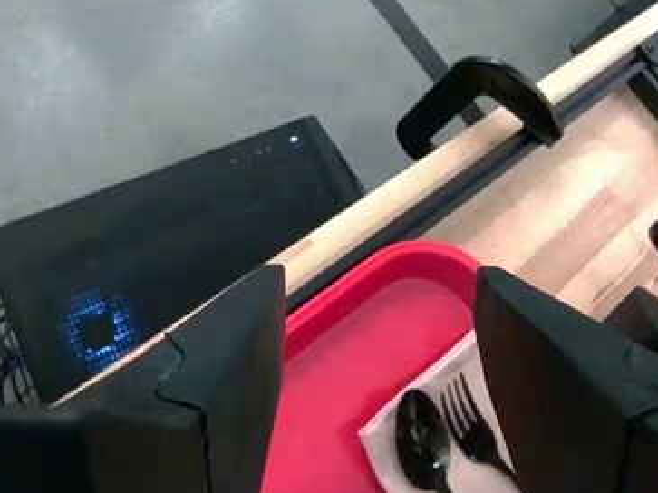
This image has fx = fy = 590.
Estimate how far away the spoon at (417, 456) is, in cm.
37.3
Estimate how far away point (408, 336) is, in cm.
39.7
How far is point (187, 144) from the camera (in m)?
1.31
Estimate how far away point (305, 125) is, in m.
0.83
